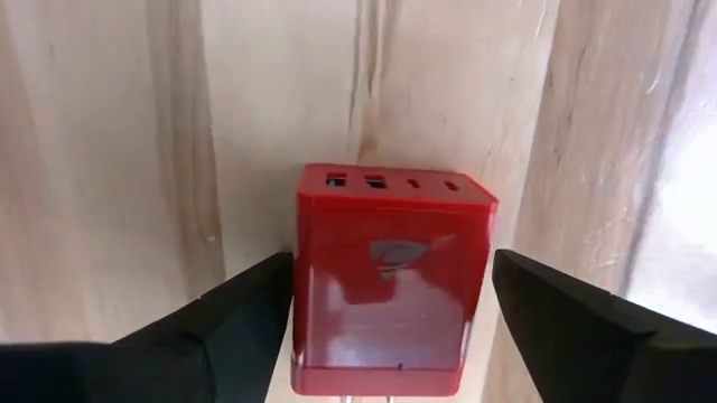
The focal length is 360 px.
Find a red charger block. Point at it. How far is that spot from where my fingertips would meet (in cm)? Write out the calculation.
Where the fingertips would meet: at (400, 263), depth ~ 10.9 cm
Red charger block: at (391, 292), depth ~ 8.2 cm
Ahead = object depth - fingertip depth = 8.2 - 10.9 = -2.7 cm
Right of the fingertips ~ -0.5 cm
Down from the fingertips ~ 0.2 cm
Distance = sqrt(ahead**2 + right**2 + down**2) = sqrt((-2.7)**2 + (-0.5)**2 + 0.2**2) = 2.8 cm
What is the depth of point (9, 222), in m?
0.091
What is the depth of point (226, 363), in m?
0.065
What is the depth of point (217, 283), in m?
0.102
